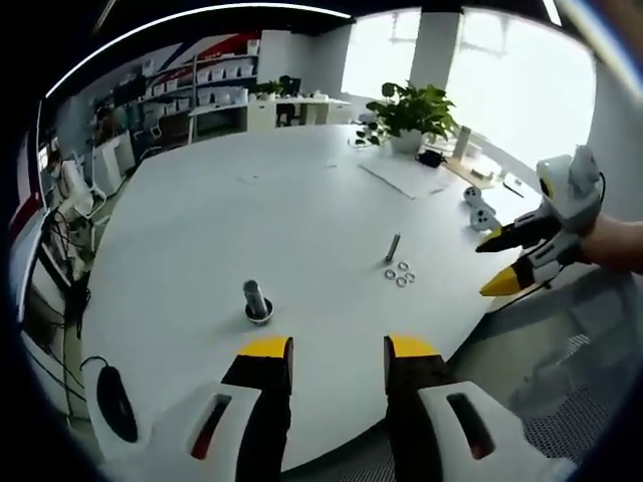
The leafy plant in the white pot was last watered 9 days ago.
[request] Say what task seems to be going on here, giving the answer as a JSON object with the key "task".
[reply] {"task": "placing metal rings onto upright studs with a gripper"}
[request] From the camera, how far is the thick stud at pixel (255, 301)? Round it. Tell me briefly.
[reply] About 22 cm.
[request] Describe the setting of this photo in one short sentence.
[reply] It's an indoor workspace with a large white table, shelves and bright windows.
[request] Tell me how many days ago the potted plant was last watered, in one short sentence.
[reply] The potted plant was last watered 9 days ago.
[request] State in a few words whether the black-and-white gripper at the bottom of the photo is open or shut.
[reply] Open, with its fingers apart
